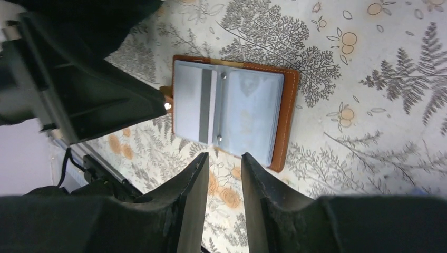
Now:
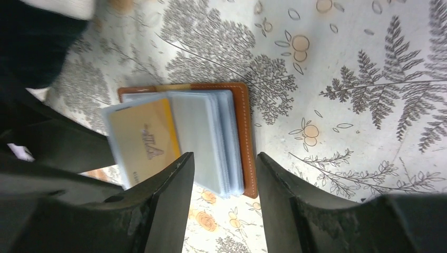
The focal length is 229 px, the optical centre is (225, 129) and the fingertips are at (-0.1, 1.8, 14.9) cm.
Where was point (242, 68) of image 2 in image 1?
[293, 56]
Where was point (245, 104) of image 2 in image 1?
[293, 88]
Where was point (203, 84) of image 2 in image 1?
[257, 66]
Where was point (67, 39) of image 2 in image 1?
[140, 17]
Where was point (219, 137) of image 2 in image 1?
[264, 114]
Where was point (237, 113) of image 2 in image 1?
[283, 96]
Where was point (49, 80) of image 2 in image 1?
[106, 54]
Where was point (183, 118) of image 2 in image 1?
[233, 95]
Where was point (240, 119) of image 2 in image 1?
[285, 101]
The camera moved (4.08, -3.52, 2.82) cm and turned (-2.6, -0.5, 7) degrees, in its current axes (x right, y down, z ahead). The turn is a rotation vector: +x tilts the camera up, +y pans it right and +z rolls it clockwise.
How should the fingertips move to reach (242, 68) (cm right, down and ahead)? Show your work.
Match in image 1: (293, 56)
Lens distortion: small
Corrected for the turn = (293, 56) rotated by (2.6, 0.5, -7) degrees = (286, 36)
Shift in x = 286 - 242 = 44 px
Pixels from centre = 286 - 225 = 61 px
Depth = (focal length × move right - pixels from centre × move ahead) / shift = (229 × 4.08 - 61 × 2.82) / 44 = (934.32 - 172.02) / 44 = 762.3 / 44 = 17.3 cm
Right of the camera = (x - centre x) × depth / focal length = (242 - 225) × 17.3 / 229 = 1.3 cm
Down from the camera = (y - centre y) × depth / focal length = (68 - 129) × 17.3 / 229 = -4.6 cm
Offset = (right, down, depth) - fingertips = (1.3, -4.6, 17.3) - (-0.1, 1.8, 14.9) = (1.4, -6.4, 2.4) cm
Between the fingers? no
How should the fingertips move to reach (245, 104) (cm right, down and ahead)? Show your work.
Match in image 1: (293, 88)
Lens distortion: small
Corrected for the turn = (293, 88) rotated by (2.6, 0.5, -7) degrees = (290, 69)
Shift in x = 290 - 245 = 45 px
Pixels from centre = 290 - 225 = 65 px
Depth = (focal length × move right - pixels from centre × move ahead) / shift = (229 × 4.08 - 65 × 2.82) / 45 = (934.32 - 183.3) / 45 = 751.02 / 45 = 16.7 cm
Right of the camera = (x - centre x) × depth / focal length = (245 - 225) × 16.7 / 229 = 1.5 cm
Down from the camera = (y - centre y) × depth / focal length = (104 - 129) × 16.7 / 229 = -1.8 cm
Offset = (right, down, depth) - fingertips = (1.5, -1.8, 16.7) - (-0.1, 1.8, 14.9) = (1.6, -3.6, 1.8) cm
Between the fingers? no
